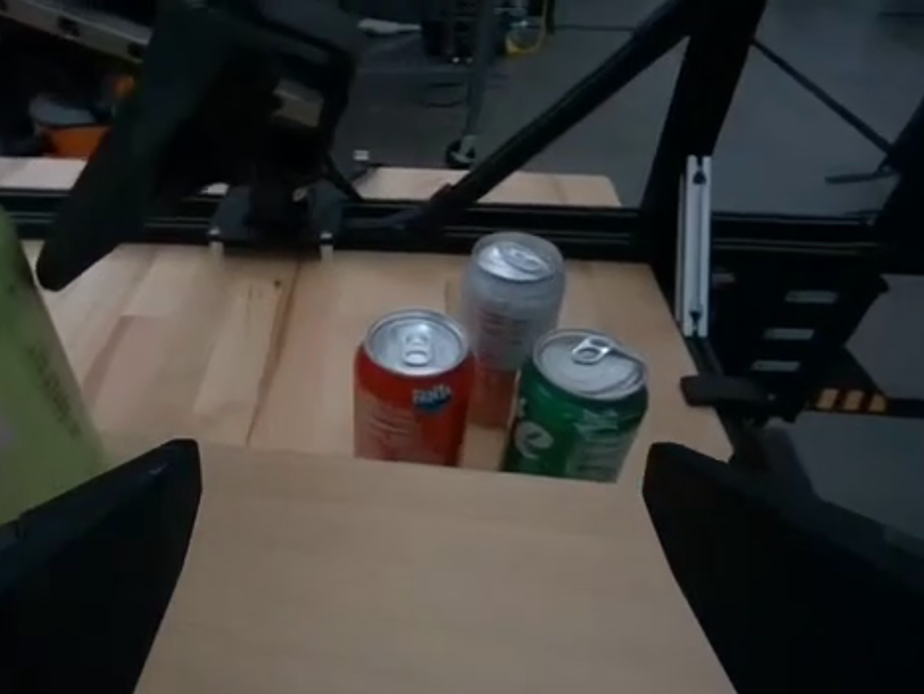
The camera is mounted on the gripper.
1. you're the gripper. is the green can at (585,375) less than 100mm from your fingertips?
no
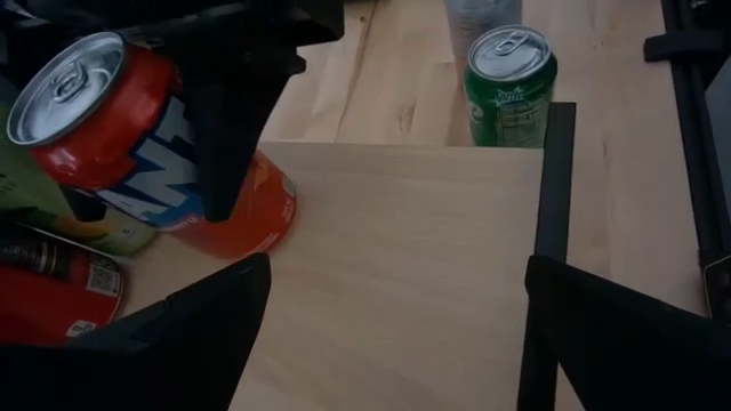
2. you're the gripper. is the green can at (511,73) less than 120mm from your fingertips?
no
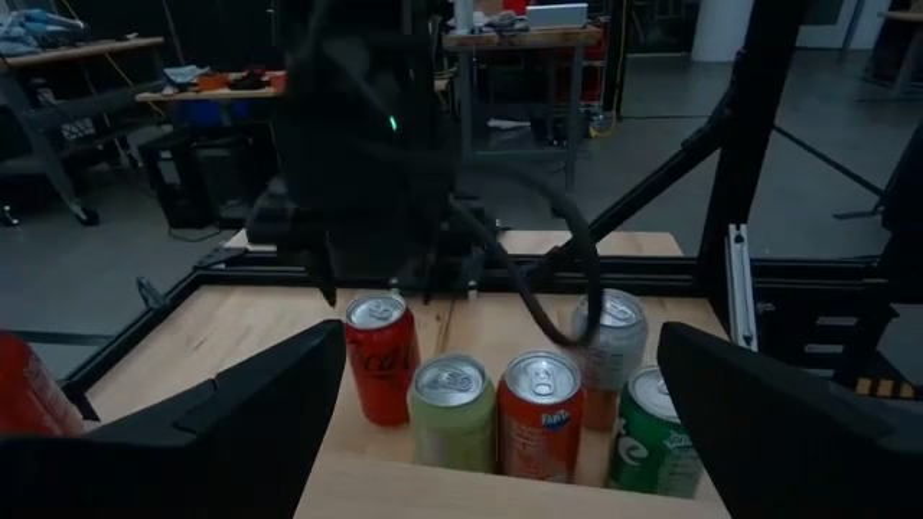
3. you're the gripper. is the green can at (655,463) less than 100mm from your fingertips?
no
